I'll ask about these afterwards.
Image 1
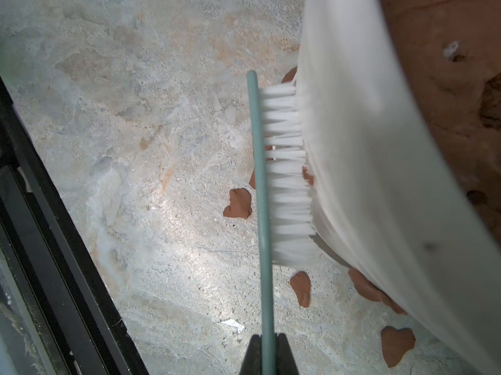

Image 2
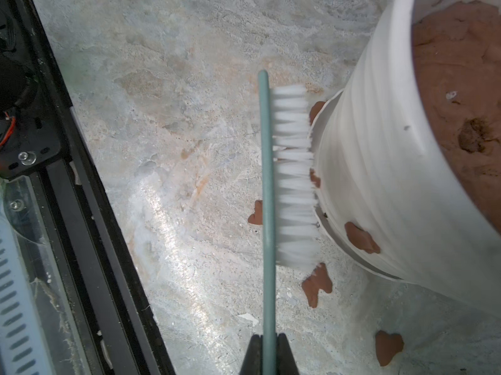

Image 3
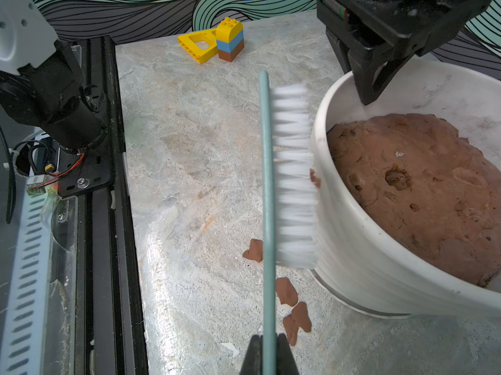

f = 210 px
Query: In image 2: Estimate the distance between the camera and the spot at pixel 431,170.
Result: About 0.069 meters.
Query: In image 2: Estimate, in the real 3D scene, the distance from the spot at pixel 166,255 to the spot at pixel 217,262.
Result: About 0.057 meters.
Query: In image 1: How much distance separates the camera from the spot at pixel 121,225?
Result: About 0.212 meters.
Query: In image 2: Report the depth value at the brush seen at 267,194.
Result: About 0.087 meters.
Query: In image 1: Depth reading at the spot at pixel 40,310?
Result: About 0.222 meters.
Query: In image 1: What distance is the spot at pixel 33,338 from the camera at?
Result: About 0.222 meters.
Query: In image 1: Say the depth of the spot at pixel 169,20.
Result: About 0.205 meters.
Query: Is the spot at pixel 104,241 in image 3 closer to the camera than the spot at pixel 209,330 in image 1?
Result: No.
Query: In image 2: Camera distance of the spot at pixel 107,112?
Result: About 0.278 meters.
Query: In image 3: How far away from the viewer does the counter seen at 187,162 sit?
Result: About 0.339 meters.
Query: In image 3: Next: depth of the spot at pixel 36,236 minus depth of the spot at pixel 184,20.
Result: About -0.243 meters.
